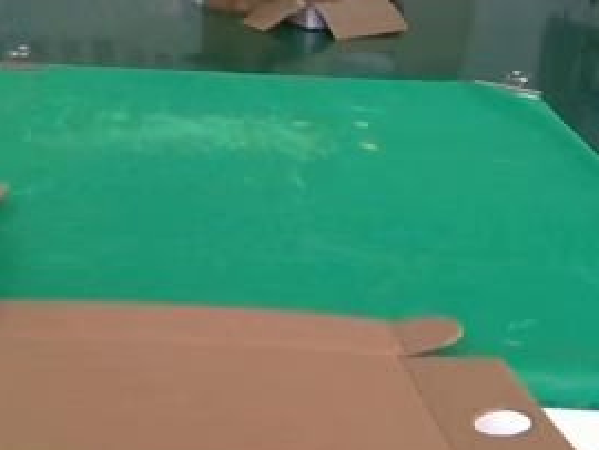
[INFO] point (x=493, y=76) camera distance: 127 inches
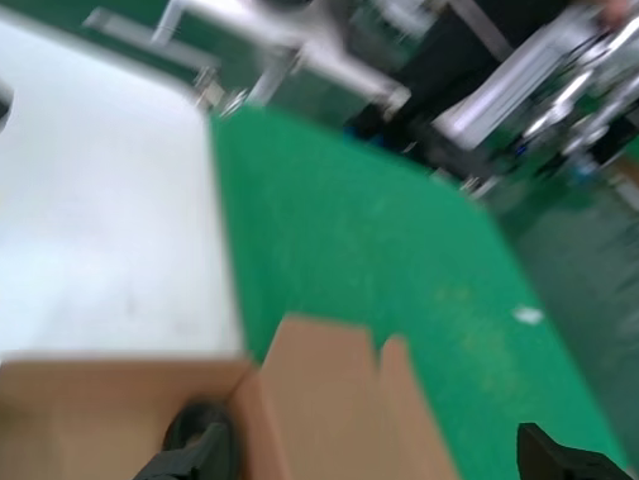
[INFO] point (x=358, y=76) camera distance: 45 inches
